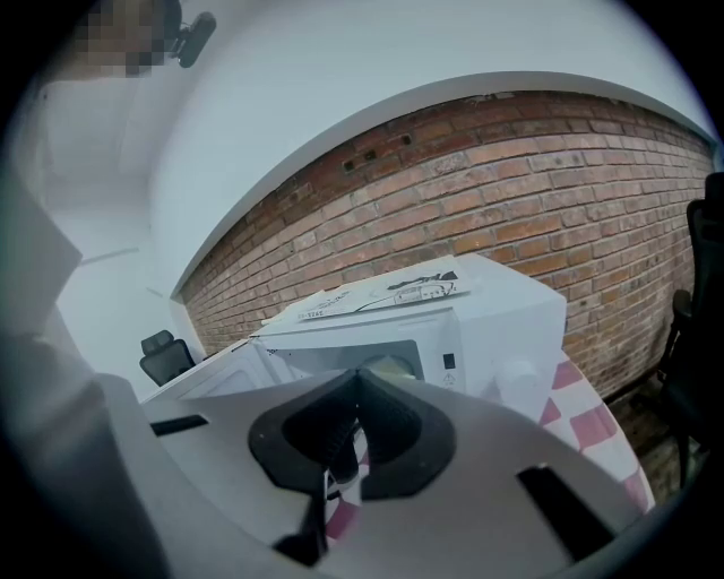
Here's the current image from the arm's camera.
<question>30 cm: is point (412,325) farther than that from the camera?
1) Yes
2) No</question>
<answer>2</answer>
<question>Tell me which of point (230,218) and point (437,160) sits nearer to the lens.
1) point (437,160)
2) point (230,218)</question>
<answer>1</answer>
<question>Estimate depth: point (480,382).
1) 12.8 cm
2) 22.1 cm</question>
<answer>1</answer>
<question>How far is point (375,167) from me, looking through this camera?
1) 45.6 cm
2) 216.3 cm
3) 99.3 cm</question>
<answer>1</answer>
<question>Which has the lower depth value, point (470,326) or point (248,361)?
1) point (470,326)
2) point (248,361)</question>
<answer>1</answer>
